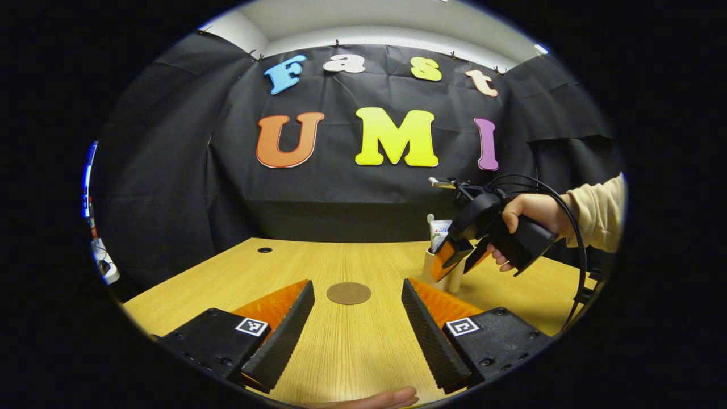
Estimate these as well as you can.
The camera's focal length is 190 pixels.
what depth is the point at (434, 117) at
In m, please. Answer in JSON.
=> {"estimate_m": 0.681}
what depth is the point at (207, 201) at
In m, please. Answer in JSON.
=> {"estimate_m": 0.550}
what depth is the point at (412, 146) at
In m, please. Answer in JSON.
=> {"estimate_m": 0.682}
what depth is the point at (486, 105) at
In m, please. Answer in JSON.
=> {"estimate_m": 0.670}
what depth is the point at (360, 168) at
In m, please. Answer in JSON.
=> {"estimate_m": 0.673}
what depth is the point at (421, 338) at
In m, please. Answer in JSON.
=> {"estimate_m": 0.081}
